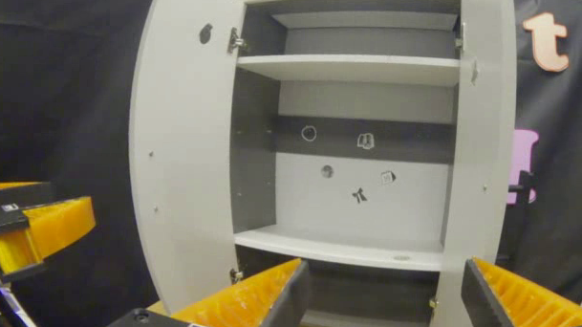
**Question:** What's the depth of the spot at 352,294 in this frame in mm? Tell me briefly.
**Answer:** I'd say 806mm.

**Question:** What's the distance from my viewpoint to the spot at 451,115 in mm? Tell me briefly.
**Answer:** Approximately 760mm.

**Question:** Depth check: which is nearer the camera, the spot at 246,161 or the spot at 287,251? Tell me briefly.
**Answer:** The spot at 287,251 is closest.

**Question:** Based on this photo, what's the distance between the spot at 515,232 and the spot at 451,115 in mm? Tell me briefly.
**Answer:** I get 620mm.

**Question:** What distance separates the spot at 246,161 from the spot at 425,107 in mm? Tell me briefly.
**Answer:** Best guess: 523mm.

